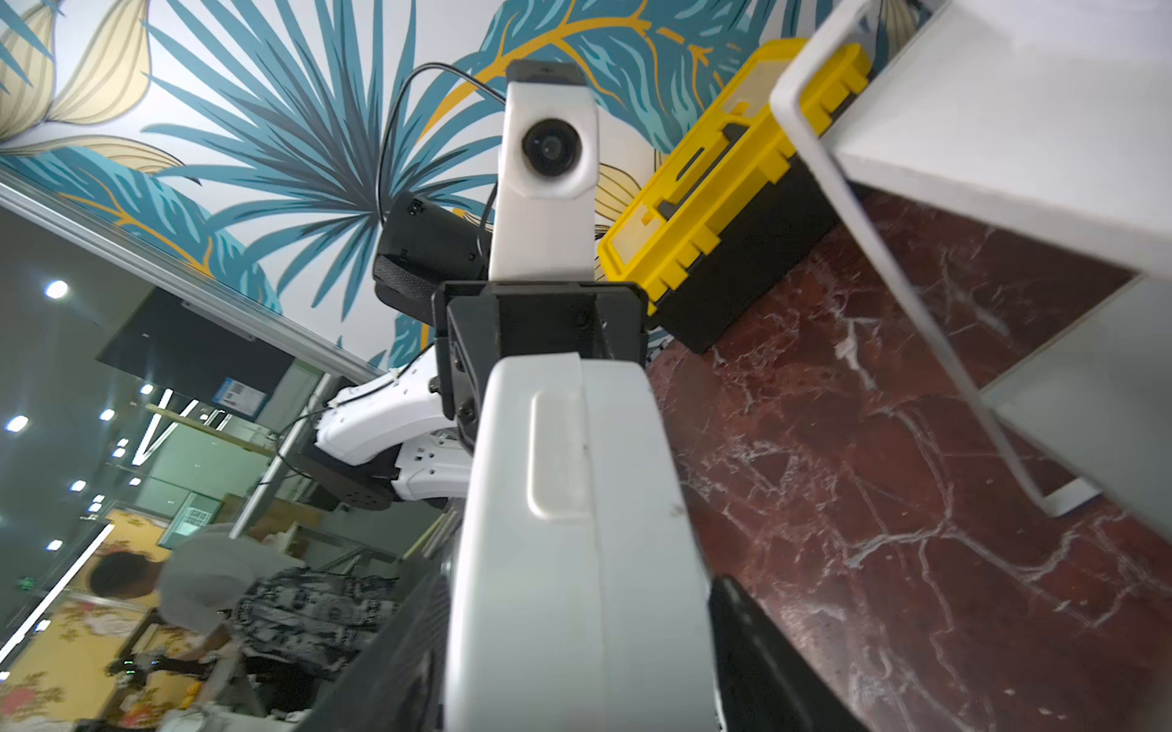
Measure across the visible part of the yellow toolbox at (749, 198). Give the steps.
Real span ≈ 21.7 cm
Edge pixels: (680, 142), (810, 247)
Apparent span = √((810 − 680)² + (247 − 142)²) = 167 px
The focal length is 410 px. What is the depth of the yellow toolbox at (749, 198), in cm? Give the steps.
Distance = focal length × real span ÷ apparent span = 410 × 21.7 ÷ 167 = 53.3 cm
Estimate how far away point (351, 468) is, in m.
0.429
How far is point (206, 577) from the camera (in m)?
1.944
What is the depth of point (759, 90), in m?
0.489
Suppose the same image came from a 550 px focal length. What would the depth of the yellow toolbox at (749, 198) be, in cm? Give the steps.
Distance = focal length × real span ÷ apparent span = 550 × 21.7 ÷ 167 = 71.5 cm
